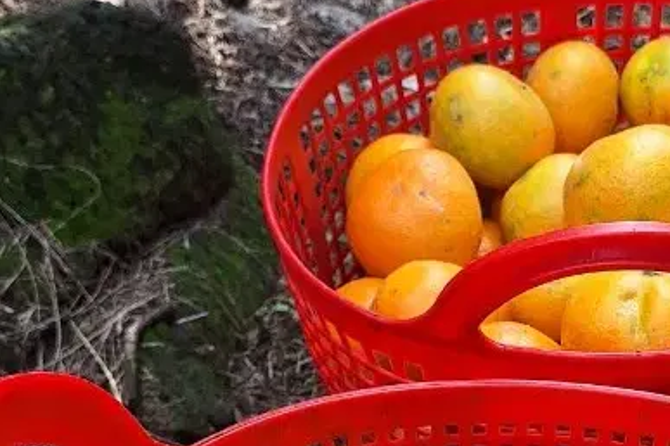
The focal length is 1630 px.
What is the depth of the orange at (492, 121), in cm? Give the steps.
Endpoints: (445, 76), (534, 165)
Actual size ~ 7.5 cm
Size in pixels = sqrt((534 - 445)**2 + (165 - 76)**2) = 126 px
Distance = focal length * actual size / size in pixels = 1630 * 7.5 / 126 = 97.0 cm
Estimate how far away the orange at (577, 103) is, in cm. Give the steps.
Endpoints: (554, 45), (597, 140)
Actual size ~ 6.6 cm
Size in pixels = sqrt((597 - 554)**2 + (140 - 45)**2) = 104 px
Distance = focal length * actual size / size in pixels = 1630 * 6.6 / 104 = 103.4 cm
